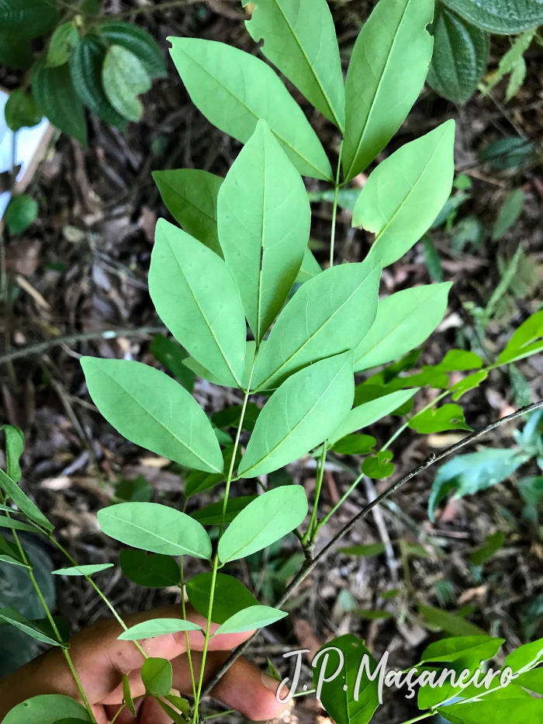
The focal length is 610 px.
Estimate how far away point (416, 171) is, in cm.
18.9
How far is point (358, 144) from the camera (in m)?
0.191
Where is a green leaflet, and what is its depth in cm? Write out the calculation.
Location: (264, 226)
Edge pixels: (259, 342), (262, 120)
Apparent size = sqrt((262 - 259)^2 + (342 - 120)^2) = 222 px
Actual size ≈ 6.0 cm
Distance = focal length * actual size / apparent size = 610 * 6.0 / 222 = 16.5 cm
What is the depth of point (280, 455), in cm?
17.9
